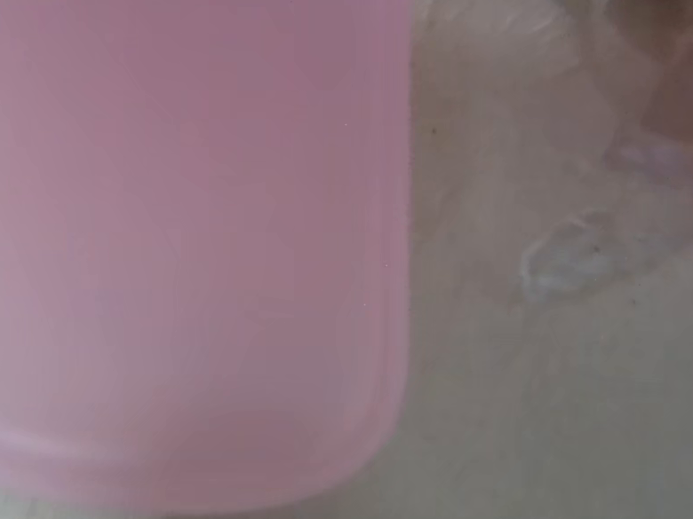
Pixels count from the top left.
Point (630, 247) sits 0.134 m from the camera.
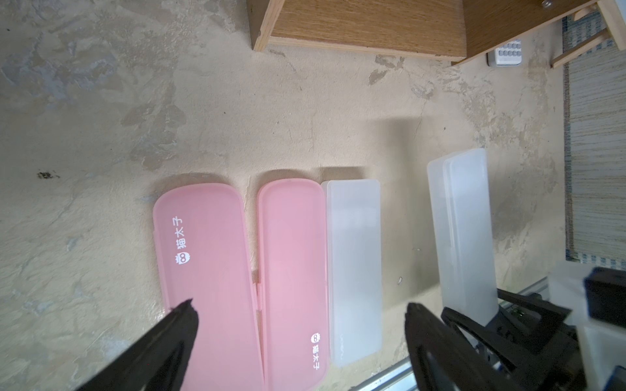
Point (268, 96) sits 0.230 m from the camera.
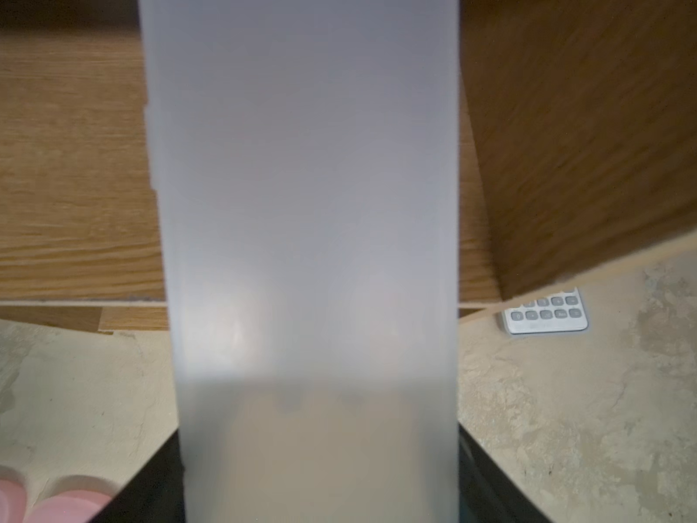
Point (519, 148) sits 0.127 m from the camera.
